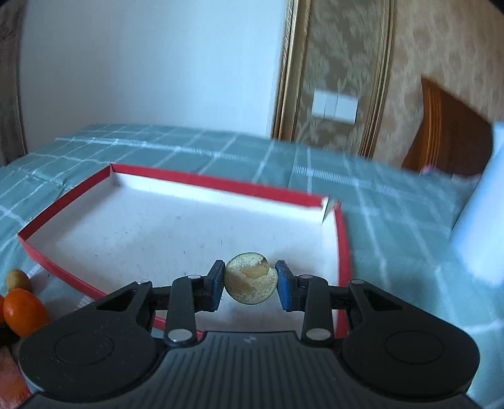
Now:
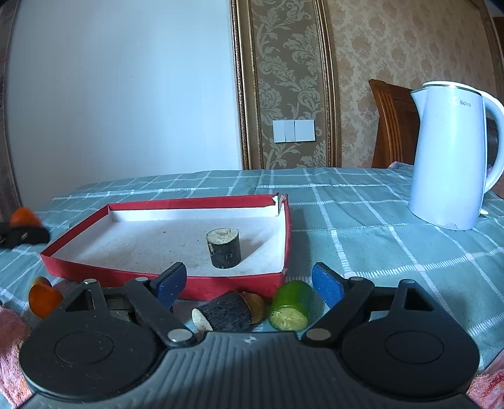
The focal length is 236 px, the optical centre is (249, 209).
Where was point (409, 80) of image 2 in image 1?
[460, 90]
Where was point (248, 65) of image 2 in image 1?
[300, 24]
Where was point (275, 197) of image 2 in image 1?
[324, 201]
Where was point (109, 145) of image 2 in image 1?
[126, 84]
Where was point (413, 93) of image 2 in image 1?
[495, 126]
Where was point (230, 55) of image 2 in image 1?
[283, 8]
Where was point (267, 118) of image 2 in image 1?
[309, 86]
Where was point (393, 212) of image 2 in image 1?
[436, 244]
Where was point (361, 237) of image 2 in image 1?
[409, 276]
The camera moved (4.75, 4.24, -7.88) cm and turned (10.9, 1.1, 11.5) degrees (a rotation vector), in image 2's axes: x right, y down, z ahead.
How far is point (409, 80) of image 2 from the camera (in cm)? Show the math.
Match in image 1: (460, 90)
Lens distortion: too large to triangulate
Depth ~ 92.0 cm
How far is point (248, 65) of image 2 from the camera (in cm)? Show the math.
Match in image 1: (300, 24)
Lens distortion: too large to triangulate
Depth ~ 75.6 cm
